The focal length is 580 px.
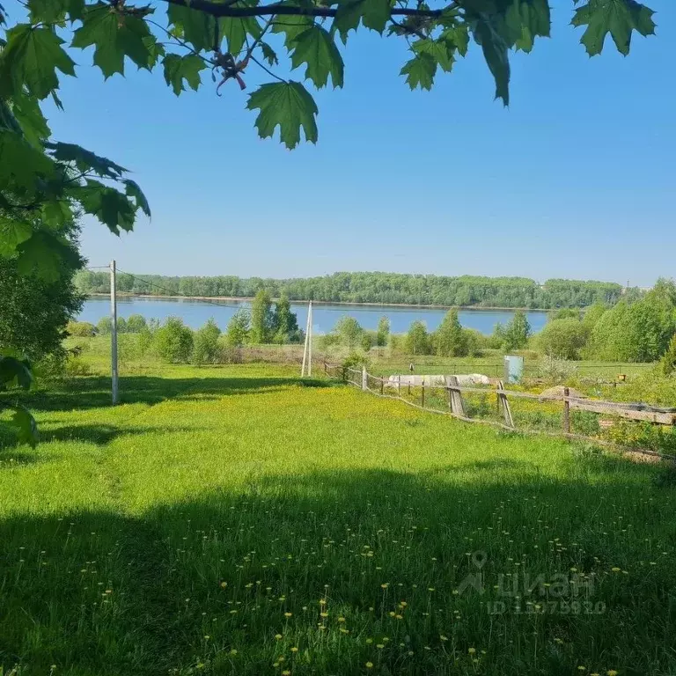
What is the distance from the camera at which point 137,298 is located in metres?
40.7

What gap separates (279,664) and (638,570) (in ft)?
9.70

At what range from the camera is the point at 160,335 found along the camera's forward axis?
64.9 meters

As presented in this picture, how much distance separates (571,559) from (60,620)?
3.94m

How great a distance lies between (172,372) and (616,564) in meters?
45.9

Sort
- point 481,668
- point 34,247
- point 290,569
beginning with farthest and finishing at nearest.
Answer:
1. point 290,569
2. point 481,668
3. point 34,247

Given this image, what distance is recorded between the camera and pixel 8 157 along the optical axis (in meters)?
1.81

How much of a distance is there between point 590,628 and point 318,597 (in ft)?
6.03

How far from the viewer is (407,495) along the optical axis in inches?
290

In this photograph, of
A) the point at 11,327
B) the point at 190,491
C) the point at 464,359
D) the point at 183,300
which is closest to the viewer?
the point at 190,491

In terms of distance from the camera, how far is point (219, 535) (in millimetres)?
5691

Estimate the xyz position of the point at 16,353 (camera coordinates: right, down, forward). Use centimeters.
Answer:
(-162, 8, 293)

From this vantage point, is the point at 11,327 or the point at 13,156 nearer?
the point at 13,156

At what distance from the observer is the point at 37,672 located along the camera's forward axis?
319cm

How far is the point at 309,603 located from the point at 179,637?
895 mm

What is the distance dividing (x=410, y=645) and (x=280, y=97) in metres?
3.21

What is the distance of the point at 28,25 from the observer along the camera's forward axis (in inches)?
61.7

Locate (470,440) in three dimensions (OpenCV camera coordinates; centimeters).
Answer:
(303, 234, 1328)

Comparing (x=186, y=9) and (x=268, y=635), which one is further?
(x=268, y=635)

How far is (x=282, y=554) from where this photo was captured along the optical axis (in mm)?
5043

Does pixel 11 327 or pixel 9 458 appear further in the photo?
pixel 11 327

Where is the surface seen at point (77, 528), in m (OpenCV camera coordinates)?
(-2.65, 1.94, 5.91)

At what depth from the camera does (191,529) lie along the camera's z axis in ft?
19.5
